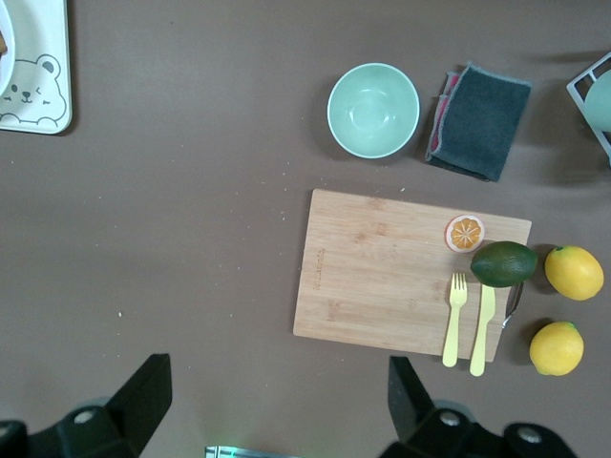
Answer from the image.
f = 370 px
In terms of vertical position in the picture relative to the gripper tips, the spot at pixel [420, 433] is further down.
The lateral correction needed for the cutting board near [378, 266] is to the right.
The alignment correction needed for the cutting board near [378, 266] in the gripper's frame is 0.123 metres right and 0.042 metres down.
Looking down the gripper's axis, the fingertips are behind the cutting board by 0.400 metres.
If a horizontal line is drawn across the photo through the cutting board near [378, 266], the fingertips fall below it.
